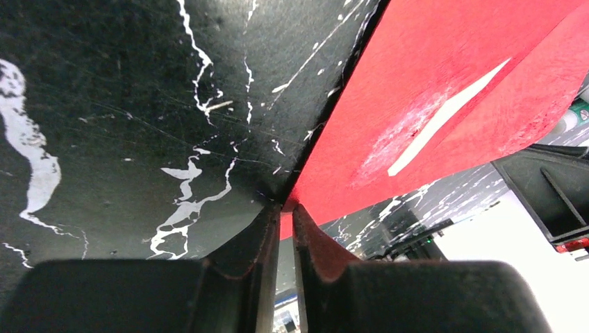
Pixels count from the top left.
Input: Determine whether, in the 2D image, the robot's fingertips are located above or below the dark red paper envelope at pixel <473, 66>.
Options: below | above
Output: below
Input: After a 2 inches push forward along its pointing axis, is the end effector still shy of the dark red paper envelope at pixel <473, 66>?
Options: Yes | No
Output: No
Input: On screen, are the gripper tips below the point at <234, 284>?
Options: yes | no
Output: no
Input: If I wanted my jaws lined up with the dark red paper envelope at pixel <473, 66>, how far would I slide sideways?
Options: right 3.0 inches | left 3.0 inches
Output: right 3.0 inches
